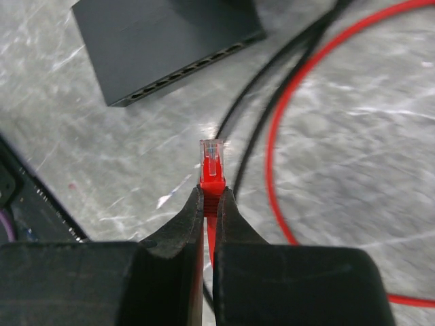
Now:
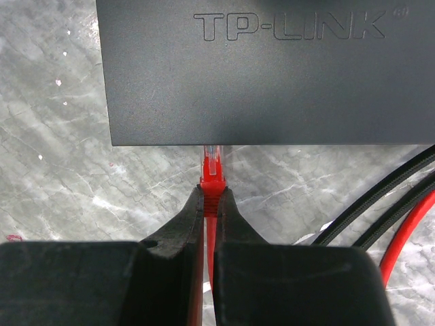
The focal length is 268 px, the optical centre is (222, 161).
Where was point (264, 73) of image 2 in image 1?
[142, 65]
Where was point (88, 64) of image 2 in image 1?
[88, 87]
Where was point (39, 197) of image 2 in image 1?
[78, 160]
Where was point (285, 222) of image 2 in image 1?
[192, 149]
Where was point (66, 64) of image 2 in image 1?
[80, 89]
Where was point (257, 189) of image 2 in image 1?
[173, 131]
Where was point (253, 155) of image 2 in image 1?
[166, 112]
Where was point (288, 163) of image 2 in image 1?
[184, 112]
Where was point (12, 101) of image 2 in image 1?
[63, 113]
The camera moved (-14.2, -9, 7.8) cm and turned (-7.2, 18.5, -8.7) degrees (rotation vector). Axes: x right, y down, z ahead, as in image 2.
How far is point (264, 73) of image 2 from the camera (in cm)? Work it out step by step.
Match in image 1: (142, 65)
Lens distortion: small
Corrected for the turn = (142, 65) rotated by (7.2, -18.5, 8.7) degrees = (48, -17)
Shift in x = 48 - 264 = -216 px
Pixels from centre = 48 - 222 = -174 px
Depth = (focal length * move right - pixels from centre * move ahead) / shift = (268 * (-14.2) - (-174) * 7.8) / (-216) = (-3805.6 - (-1357.2)) / (-216) = -2448.4 / (-216) = 11.3 cm
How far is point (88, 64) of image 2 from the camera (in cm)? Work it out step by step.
Match in image 1: (88, 87)
Lens distortion: small
Corrected for the turn = (88, 87) rotated by (7.2, -18.5, 8.7) degrees = (-38, -11)
Shift in x = -38 - 88 = -126 px
Pixels from centre = -38 - 222 = -260 px
Depth = (focal length * move right - pixels from centre * move ahead) / shift = (268 * (-14.2) - (-260) * 7.8) / (-126) = (-3805.6 - (-2028)) / (-126) = -1777.6 / (-126) = 14.1 cm
